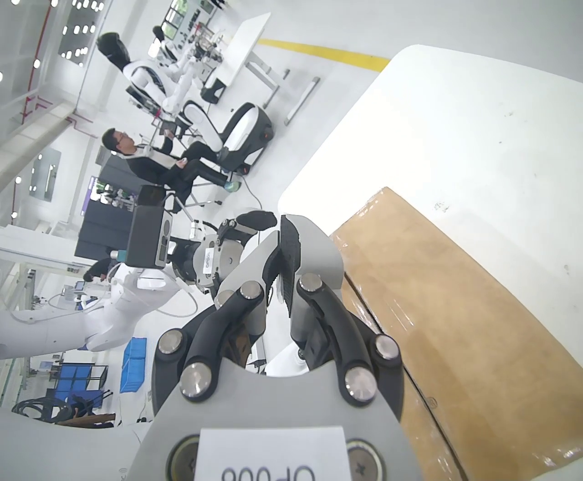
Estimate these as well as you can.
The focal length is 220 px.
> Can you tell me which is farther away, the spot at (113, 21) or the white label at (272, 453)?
the spot at (113, 21)
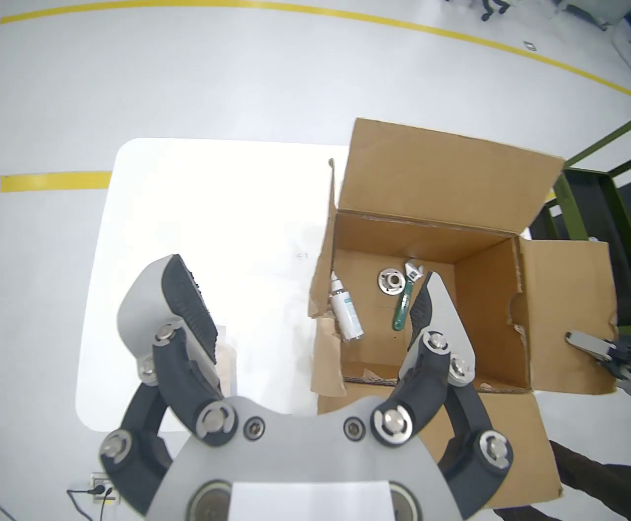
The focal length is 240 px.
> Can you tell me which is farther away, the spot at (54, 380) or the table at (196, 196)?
the spot at (54, 380)
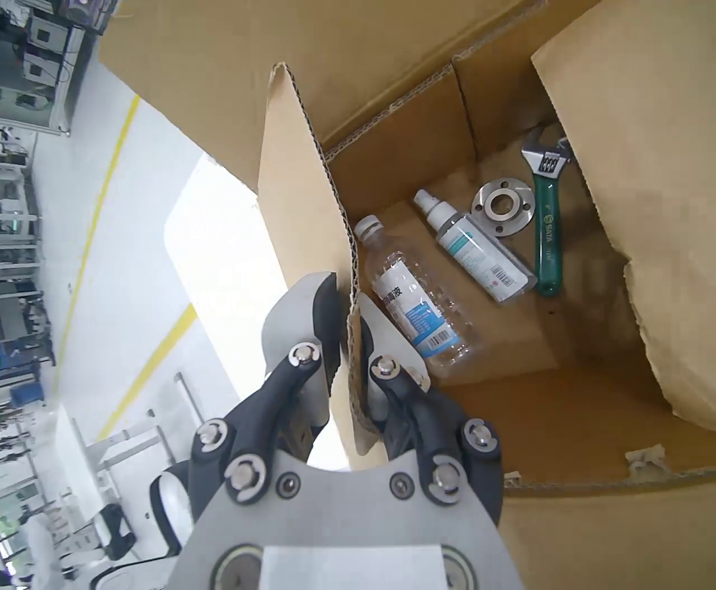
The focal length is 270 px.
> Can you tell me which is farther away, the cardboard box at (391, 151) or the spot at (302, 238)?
the cardboard box at (391, 151)
